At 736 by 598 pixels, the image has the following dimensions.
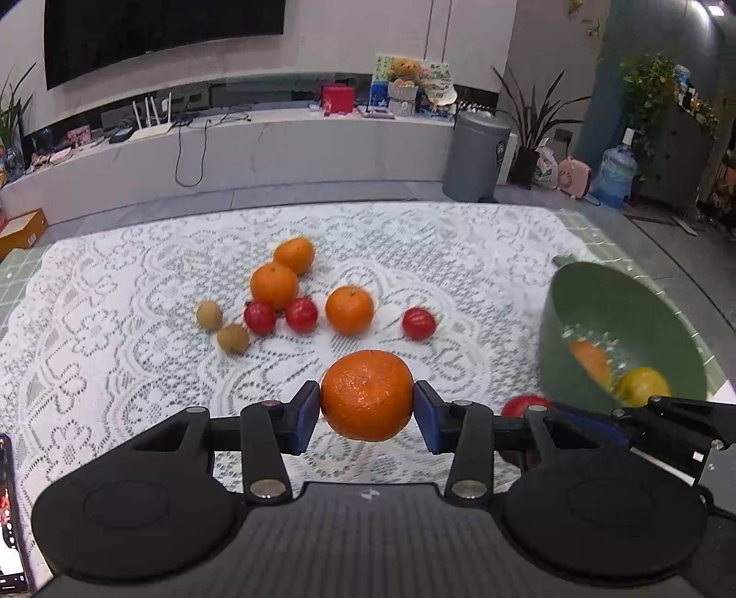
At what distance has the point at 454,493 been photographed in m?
0.060

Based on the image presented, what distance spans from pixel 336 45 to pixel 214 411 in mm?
1677

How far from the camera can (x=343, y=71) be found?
1.391 meters

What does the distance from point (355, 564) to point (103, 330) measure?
0.370 m

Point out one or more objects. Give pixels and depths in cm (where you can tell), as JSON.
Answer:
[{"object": "dimpled round orange", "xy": [367, 395], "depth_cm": 13.9}, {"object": "white lace tablecloth", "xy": [114, 331]}]

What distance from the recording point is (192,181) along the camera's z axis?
1330 millimetres

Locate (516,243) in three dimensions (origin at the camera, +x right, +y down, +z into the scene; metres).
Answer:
(0.222, -0.094, 0.476)

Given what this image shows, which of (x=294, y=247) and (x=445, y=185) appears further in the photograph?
(x=445, y=185)

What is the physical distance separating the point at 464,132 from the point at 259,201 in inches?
36.80

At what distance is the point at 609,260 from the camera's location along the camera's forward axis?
0.487 metres

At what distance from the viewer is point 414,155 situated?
152.1 cm

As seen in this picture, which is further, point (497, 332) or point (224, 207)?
point (224, 207)

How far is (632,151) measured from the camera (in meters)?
1.717

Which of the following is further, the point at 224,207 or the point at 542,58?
the point at 542,58

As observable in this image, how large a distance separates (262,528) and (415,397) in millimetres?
100

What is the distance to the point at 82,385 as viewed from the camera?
9.20 inches

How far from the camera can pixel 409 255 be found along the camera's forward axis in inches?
16.59

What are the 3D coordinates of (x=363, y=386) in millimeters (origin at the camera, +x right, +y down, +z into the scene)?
(-2, 34, 141)
